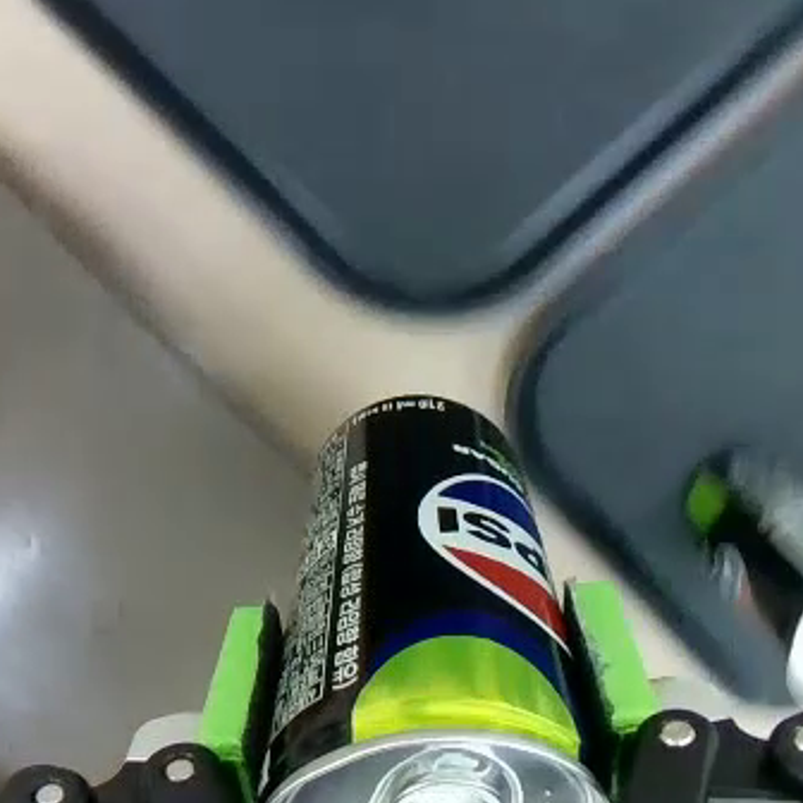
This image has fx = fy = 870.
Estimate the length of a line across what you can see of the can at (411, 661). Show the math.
Real span ≈ 4.5 cm
Edge pixels: (283, 666), (567, 655)
Span in pixels = √((567 - 283)² + (666 - 655)²) = 284 px
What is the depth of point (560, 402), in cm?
33.9
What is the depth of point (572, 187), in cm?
31.3
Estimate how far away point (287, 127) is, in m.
0.31
